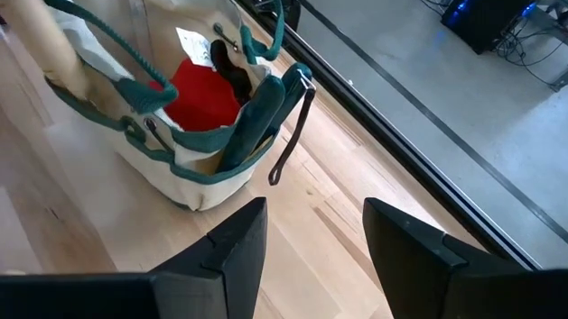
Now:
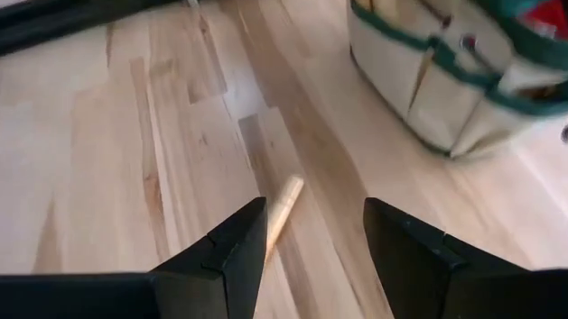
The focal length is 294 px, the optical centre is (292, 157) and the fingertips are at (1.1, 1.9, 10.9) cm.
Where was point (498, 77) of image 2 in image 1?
[173, 154]
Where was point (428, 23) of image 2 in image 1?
[122, 106]
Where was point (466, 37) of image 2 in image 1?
[148, 120]
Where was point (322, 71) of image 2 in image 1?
[67, 139]
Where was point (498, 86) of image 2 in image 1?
[175, 162]
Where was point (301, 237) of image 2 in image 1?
out of view
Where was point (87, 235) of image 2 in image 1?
out of view
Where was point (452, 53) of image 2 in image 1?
[143, 134]
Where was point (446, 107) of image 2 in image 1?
[161, 176]
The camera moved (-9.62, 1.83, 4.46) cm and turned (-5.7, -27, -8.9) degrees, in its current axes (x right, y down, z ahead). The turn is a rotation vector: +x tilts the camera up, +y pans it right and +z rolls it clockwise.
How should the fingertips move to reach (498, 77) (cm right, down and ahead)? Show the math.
Same point in image 1: (173, 154)
Lens distortion: small
With the camera's turn undone = (173, 154) rotated by (5.7, 27, 8.9) degrees = (321, 119)
Disparity in x = 321 - 498 = -177 px
Pixels from centre = 321 - 292 = 29 px
Depth = (focal length × move right - pixels from centre × move ahead) / disparity = (294 × (-9.62) - 29 × 4.46) / (-177) = (-2828.28 - 129.34) / (-177) = -2957.62 / (-177) = 16.7 cm
Right of the camera ≈ 11.9 cm
Down from the camera ≈ -4.6 cm
From the fingertips = (right, down, depth) - fingertips = (11.9, -4.6, 16.7) - (1.1, 1.9, 10.9) = (10.8, -6.5, 5.8) cm
Between the fingers? no
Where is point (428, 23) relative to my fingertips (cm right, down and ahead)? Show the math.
Same point in image 1: (122, 106)
Lens distortion: small
With the camera's turn undone = (122, 106) rotated by (5.7, 27, 8.9) degrees = (285, 71)
Disparity in x = 285 - 428 = -143 px
Pixels from centre = 285 - 292 = -7 px
Depth = (focal length × move right - pixels from centre × move ahead) / disparity = (294 × (-9.62) - (-7) × 4.46) / (-143) = (-2828.28 - (-31.22)) / (-143) = -2797.06 / (-143) = 19.6 cm
Right of the camera = (x - centre x) × depth / focal length = (428 - 292) × 19.6 / 294 = 9.1 cm
Down from the camera = (y - centre y) × depth / focal length = (23 - 157) × 19.6 / 294 = -8.9 cm
From the fingertips = (right, down, depth) - fingertips = (9.1, -8.9, 19.6) - (1.1, 1.9, 10.9) = (8.0, -10.8, 8.7) cm
Between the fingers? no
